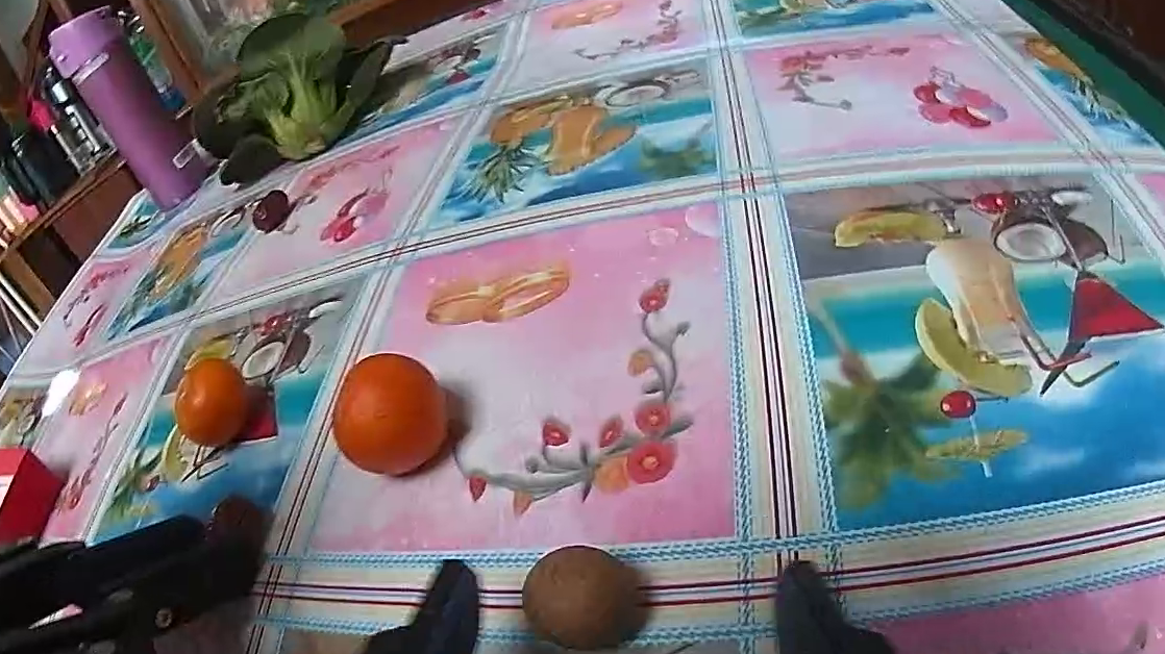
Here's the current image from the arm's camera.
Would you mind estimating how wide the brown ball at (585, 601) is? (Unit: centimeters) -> Close to 2.5 cm.
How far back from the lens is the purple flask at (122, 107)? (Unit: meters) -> Estimated at 0.388 m.
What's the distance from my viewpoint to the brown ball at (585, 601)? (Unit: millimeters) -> Roughly 124 mm.
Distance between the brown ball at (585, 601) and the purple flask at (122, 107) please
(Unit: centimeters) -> approx 59.1 cm
